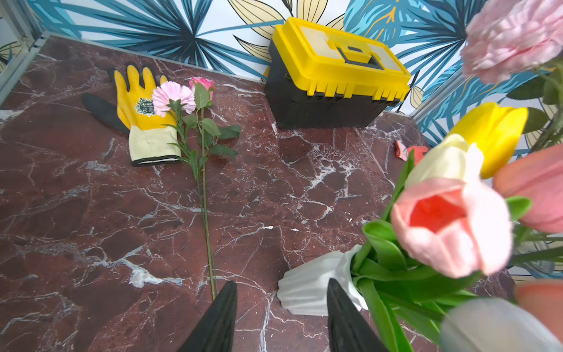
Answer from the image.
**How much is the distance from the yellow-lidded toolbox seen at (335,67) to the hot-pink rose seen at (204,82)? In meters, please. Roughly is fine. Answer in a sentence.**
In the real scene, the yellow-lidded toolbox seen at (335,67) and the hot-pink rose seen at (204,82) are separated by 0.27 meters, point to point.

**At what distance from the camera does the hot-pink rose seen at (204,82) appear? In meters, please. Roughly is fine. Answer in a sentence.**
The camera is separated from the hot-pink rose seen at (204,82) by 0.42 meters.

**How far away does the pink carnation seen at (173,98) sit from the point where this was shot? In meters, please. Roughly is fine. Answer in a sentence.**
In camera coordinates, the pink carnation seen at (173,98) has a depth of 0.37 meters.

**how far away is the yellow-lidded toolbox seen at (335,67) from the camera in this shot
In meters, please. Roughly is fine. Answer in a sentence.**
The range from the camera to the yellow-lidded toolbox seen at (335,67) is 0.39 meters.

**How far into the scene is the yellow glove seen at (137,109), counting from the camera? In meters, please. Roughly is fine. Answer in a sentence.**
Seen from the camera, the yellow glove seen at (137,109) lies at a depth of 0.37 meters.

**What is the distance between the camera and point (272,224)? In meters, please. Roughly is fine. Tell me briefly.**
Looking through the camera, point (272,224) is about 0.37 meters away.

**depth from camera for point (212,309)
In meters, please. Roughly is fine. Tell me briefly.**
Point (212,309) lies at roughly 0.07 meters from the camera.

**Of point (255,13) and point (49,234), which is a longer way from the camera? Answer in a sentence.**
Checking point (255,13) against point (49,234), the farther from the camera turns out to be point (255,13).

